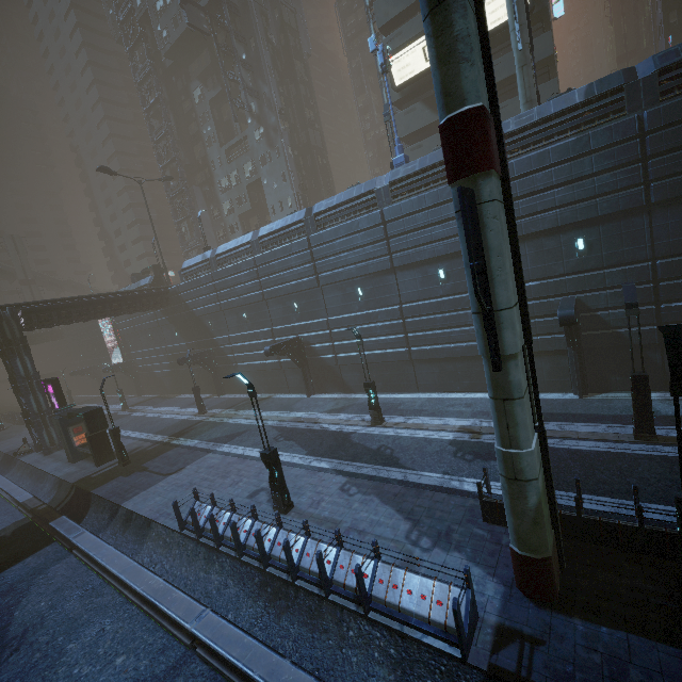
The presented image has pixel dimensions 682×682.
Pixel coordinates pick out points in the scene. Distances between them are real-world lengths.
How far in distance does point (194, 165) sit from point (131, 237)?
2427 cm

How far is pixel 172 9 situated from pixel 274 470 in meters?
56.2

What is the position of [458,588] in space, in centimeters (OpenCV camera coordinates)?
(259, 544, 749)

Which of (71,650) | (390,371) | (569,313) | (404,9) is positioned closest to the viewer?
(71,650)

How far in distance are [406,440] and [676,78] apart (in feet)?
60.2

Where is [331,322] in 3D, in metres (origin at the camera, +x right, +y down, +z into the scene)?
(-0.66, -1.36, 24.95)

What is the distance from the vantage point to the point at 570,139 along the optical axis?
15.1 meters

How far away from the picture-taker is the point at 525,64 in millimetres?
17453

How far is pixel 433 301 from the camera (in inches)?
801

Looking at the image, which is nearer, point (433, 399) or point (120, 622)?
point (120, 622)

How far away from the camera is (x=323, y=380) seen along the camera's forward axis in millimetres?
27125

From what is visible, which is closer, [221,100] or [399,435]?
[399,435]

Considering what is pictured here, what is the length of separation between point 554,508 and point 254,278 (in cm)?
2556

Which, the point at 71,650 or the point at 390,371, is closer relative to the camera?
the point at 71,650

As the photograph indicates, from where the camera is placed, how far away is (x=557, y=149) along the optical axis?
50.6 ft

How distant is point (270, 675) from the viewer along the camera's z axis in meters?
7.65

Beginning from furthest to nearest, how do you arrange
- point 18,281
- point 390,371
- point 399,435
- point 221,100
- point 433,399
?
point 18,281, point 221,100, point 390,371, point 433,399, point 399,435

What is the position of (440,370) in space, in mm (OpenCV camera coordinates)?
(6236, 1834, 21344)

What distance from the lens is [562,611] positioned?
7.27m

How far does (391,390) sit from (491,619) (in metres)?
16.5

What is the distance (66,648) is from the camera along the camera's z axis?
34.2ft

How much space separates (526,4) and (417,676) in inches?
1092

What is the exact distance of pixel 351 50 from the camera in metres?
58.8
